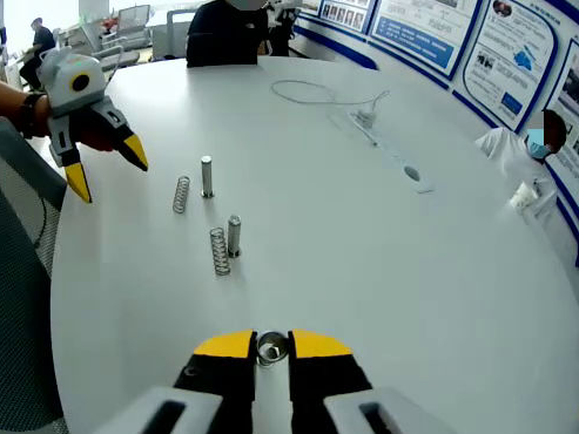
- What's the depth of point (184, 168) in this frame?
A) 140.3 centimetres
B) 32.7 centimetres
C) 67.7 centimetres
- B
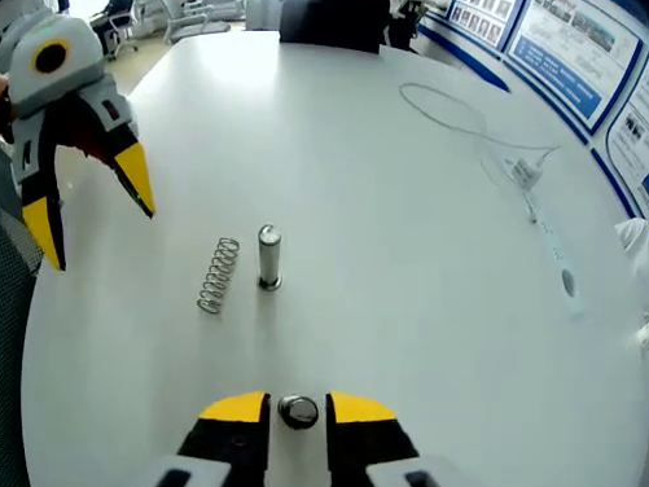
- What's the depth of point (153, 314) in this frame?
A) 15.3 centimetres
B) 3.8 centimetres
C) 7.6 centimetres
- A
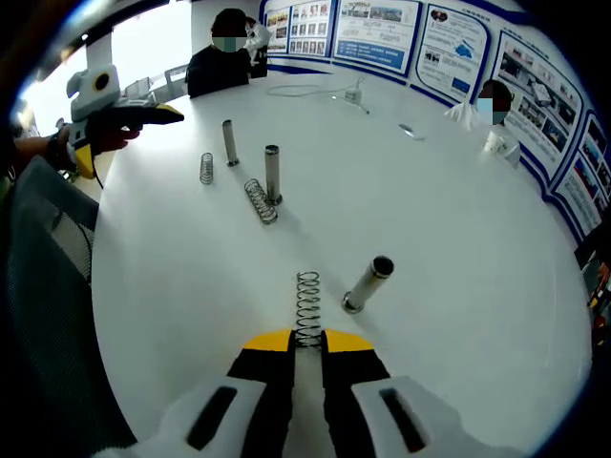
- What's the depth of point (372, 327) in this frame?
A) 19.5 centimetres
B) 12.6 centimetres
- B
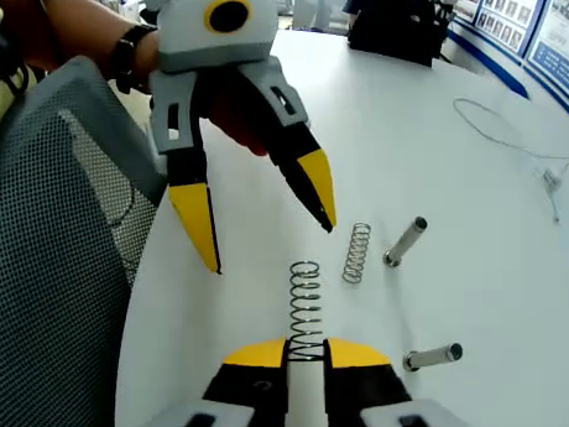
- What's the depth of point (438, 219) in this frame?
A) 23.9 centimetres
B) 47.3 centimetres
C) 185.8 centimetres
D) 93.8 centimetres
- A
